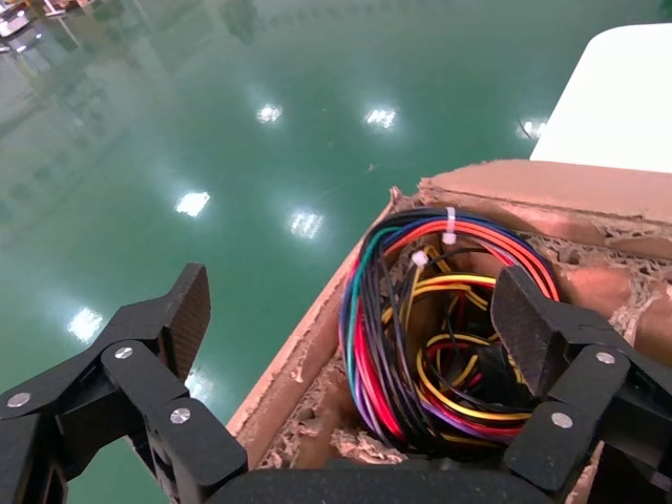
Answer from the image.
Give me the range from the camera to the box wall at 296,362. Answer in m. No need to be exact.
0.17 meters.
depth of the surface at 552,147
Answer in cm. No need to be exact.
58 centimeters.
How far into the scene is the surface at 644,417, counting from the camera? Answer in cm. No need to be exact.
Somewhere near 10 centimeters.
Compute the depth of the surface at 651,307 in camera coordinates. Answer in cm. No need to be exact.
That's 17 centimeters.
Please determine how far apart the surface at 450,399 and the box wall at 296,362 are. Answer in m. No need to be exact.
~0.06 meters
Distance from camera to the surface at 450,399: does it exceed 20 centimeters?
No
